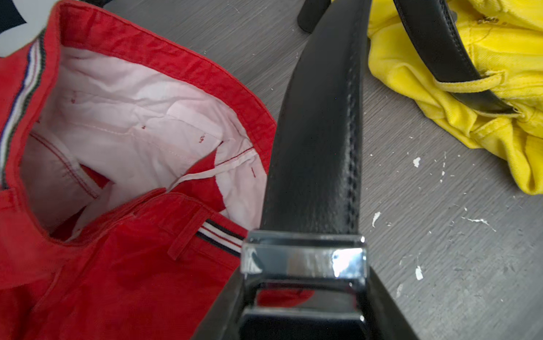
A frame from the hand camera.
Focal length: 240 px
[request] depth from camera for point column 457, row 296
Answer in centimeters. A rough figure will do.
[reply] 22 centimetres
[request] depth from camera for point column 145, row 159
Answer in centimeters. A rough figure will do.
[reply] 28 centimetres
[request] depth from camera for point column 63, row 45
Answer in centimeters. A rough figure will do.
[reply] 20 centimetres
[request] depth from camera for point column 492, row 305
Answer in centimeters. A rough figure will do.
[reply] 21 centimetres
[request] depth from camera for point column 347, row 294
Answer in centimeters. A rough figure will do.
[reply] 6 centimetres
